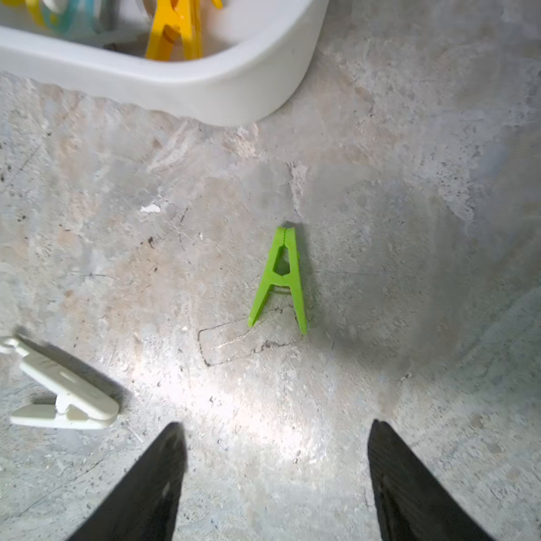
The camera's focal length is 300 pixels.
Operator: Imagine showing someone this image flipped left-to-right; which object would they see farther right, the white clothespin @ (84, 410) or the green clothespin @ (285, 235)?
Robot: The white clothespin.
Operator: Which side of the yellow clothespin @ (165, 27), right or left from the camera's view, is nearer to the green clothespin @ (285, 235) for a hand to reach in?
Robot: Right.
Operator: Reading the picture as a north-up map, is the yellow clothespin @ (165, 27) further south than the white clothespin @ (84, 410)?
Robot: No.
